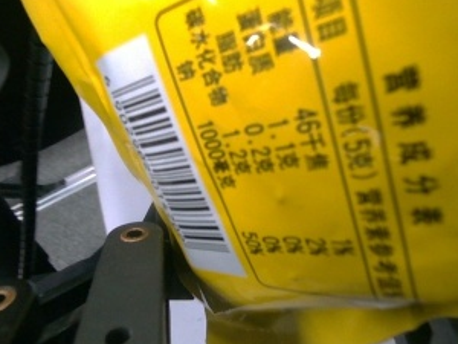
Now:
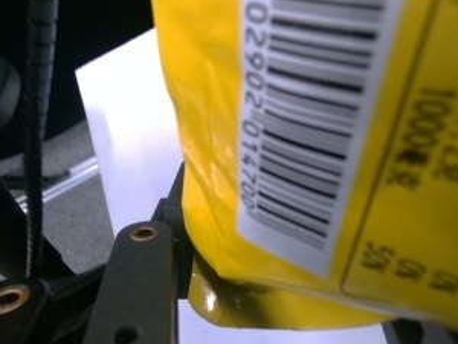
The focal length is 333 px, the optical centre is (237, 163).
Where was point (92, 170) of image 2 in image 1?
[88, 179]
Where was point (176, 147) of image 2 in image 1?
hidden
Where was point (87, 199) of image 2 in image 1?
[82, 208]
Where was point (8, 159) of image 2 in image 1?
[3, 168]
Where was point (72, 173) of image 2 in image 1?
[68, 182]
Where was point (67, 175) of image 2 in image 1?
[63, 184]
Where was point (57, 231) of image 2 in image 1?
[50, 241]
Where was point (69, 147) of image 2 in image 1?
[65, 157]
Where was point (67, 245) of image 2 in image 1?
[60, 255]
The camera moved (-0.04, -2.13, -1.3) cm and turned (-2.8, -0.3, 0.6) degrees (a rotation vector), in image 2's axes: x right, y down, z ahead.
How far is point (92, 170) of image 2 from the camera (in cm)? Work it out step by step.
Match in image 1: (88, 179)
Lens distortion: small
Corrected for the turn = (88, 179) rotated by (2.8, 0.3, -0.6) degrees = (90, 164)
Parallax in y = 164 - 170 = -6 px, too small to triangulate
Estimated depth ~ 124.0 cm
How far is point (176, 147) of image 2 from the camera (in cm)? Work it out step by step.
Match in image 1: hidden, so can't triangulate
Estimated depth ~ 26.1 cm
